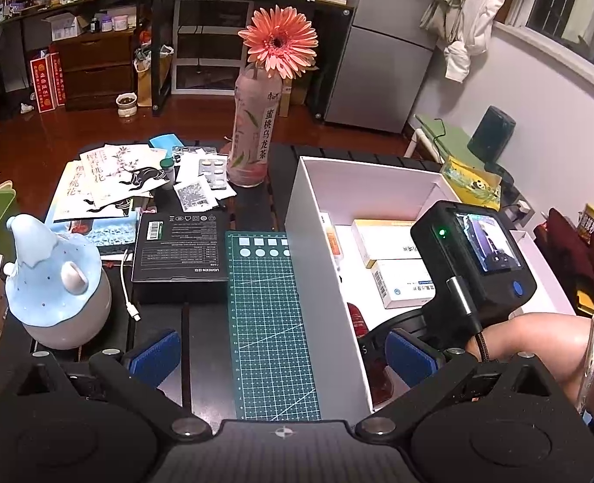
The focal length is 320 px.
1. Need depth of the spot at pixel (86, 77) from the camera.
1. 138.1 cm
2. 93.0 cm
1. 138.1 cm
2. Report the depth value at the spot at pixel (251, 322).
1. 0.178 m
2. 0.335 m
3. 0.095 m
2. 0.335 m
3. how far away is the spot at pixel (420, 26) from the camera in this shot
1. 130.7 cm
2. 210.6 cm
1. 130.7 cm
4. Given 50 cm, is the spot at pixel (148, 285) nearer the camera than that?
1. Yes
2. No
1. Yes
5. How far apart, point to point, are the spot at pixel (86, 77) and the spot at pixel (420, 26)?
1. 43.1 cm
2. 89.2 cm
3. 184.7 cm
3. 184.7 cm
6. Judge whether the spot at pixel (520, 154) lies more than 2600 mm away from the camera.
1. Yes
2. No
2. No
